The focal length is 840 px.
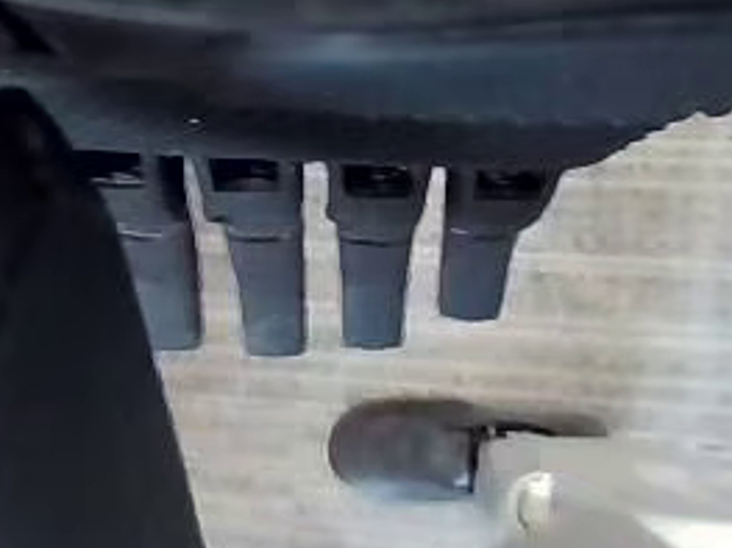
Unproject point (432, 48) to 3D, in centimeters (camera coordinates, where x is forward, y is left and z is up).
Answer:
(6.3, -0.5, 1.7)

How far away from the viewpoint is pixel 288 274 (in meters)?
0.150

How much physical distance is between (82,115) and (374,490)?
2.024 ft

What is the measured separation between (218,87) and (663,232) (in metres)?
0.583

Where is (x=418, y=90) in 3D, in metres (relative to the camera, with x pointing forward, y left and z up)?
(0.068, -0.004, 0.015)

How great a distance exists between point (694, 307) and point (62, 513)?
607mm

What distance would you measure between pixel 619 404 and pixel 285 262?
52.6 centimetres

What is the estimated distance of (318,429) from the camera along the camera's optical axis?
2.210 feet

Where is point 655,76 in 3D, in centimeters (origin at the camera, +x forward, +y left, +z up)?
(6.7, -2.4, 1.6)

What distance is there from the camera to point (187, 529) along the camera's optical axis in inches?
2.62

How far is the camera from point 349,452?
25.58 inches

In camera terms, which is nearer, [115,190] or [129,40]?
[129,40]

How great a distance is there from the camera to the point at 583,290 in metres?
0.620

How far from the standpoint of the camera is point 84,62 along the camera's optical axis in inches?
2.47

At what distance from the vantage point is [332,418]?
2.196ft

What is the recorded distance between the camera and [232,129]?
3.01 inches

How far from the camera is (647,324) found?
612 millimetres

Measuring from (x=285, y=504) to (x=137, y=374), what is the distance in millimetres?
653

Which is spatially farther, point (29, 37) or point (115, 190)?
point (115, 190)

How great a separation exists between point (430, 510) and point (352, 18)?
639 mm
